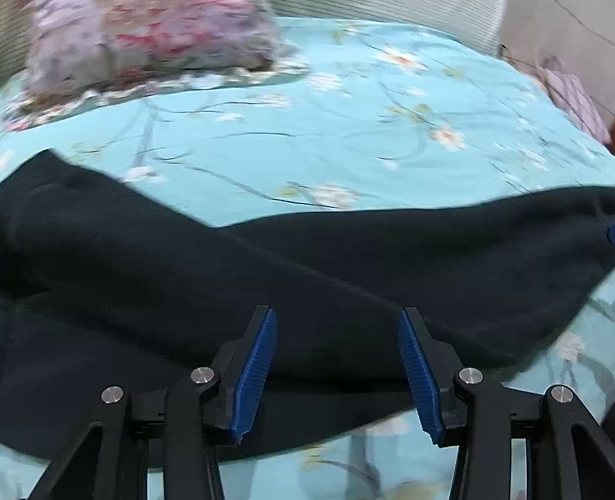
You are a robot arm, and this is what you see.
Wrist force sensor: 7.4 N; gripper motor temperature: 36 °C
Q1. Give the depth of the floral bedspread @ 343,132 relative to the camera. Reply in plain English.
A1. The depth at the floral bedspread @ 343,132 is 34.0 cm.

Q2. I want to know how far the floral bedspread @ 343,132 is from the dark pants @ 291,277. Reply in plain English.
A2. As the crow flies, the floral bedspread @ 343,132 to the dark pants @ 291,277 is 22.4 cm.

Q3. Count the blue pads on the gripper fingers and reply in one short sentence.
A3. There are two blue pads.

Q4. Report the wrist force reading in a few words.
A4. 7.4 N

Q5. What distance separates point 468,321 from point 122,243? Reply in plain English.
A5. In the real scene, point 468,321 and point 122,243 are separated by 21.9 cm, point to point.

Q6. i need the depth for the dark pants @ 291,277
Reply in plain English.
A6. The dark pants @ 291,277 sit 17.7 cm from the camera.

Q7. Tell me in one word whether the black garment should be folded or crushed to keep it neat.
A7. Folded

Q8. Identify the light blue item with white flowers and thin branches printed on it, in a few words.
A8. A floral bed covering

